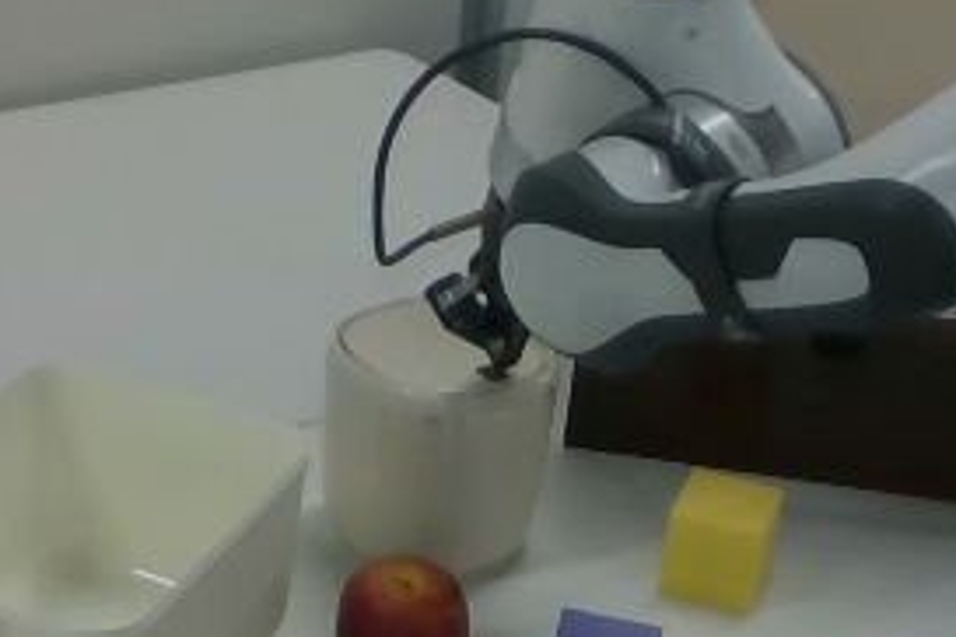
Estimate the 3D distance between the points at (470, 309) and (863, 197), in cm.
40.3
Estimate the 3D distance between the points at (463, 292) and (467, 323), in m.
0.02
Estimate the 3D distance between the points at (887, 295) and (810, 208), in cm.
4.6
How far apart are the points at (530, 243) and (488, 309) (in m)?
0.29
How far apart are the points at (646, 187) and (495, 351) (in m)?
0.34
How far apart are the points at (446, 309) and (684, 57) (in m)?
0.25
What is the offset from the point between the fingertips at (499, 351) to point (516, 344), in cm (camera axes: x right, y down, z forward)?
1.0, -0.2, -1.8
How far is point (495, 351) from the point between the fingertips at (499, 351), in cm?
2.2
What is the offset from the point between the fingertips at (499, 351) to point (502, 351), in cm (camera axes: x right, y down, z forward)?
0.1, 0.2, -2.3
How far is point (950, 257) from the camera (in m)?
0.81
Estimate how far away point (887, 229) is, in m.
0.82
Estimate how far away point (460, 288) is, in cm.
118.4
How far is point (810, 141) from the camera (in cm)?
97.8
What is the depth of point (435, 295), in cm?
118.9
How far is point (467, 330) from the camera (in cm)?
120.8
